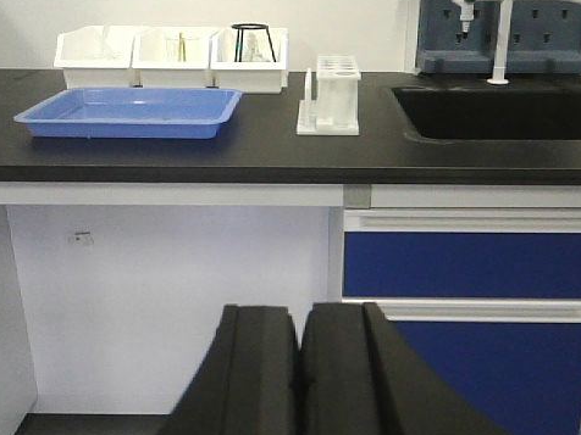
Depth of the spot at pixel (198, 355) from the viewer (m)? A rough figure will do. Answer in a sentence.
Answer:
From the viewpoint of this photo, the spot at pixel (198, 355) is 1.4 m away.
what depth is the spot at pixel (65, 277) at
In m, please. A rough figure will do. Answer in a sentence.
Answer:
The distance between the lens and the spot at pixel (65, 277) is 1.3 m.
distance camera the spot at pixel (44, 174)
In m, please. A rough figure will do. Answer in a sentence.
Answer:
The estimated depth of the spot at pixel (44, 174) from the camera is 0.8 m.
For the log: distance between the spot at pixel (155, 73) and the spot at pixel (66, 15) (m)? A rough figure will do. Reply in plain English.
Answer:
Straight-line distance, the spot at pixel (155, 73) to the spot at pixel (66, 15): 0.4 m.
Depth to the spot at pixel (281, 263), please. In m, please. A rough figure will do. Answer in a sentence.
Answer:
The camera is separated from the spot at pixel (281, 263) by 1.3 m.
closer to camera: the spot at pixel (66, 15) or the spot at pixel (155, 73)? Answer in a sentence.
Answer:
From the camera's viewpoint, the closer of the spot at pixel (66, 15) and the spot at pixel (155, 73) is the spot at pixel (155, 73).
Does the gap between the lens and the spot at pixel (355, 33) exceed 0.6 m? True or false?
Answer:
True
